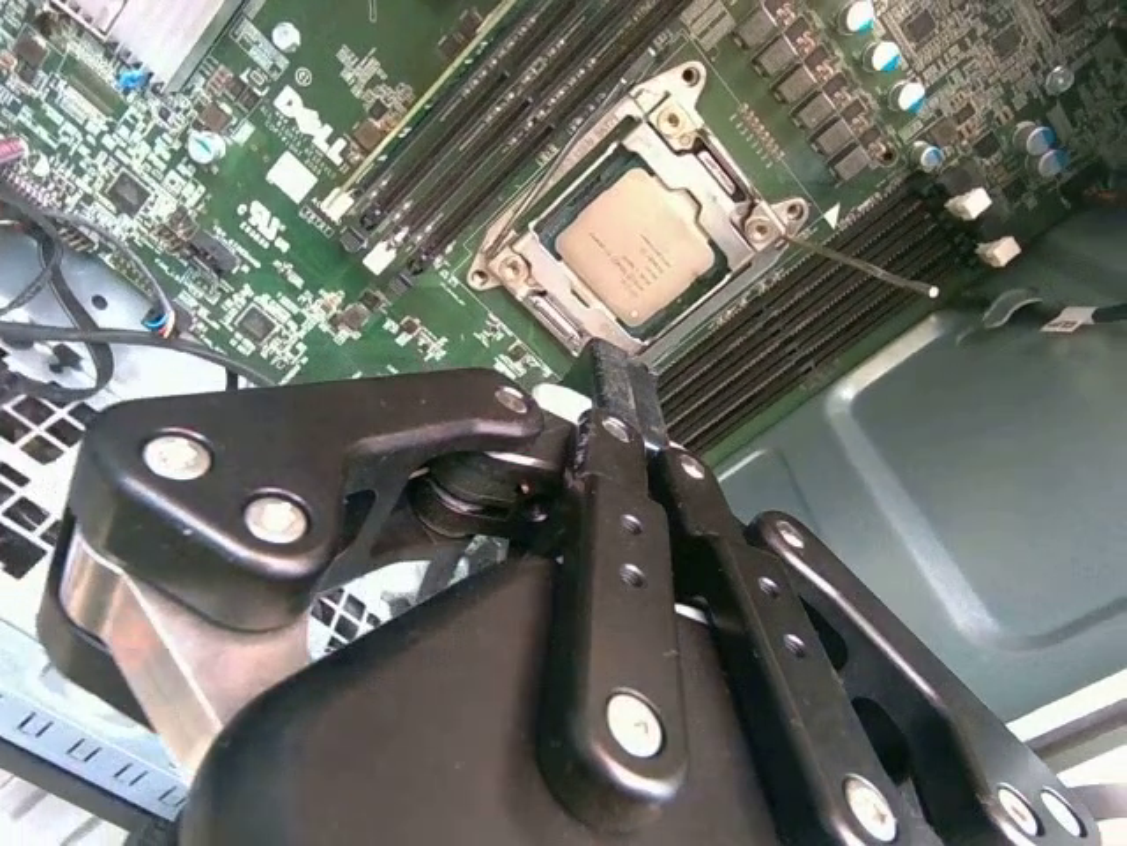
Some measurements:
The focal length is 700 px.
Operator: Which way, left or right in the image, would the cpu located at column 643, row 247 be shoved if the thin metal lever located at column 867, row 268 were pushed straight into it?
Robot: left
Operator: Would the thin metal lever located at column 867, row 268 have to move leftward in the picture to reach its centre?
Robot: yes
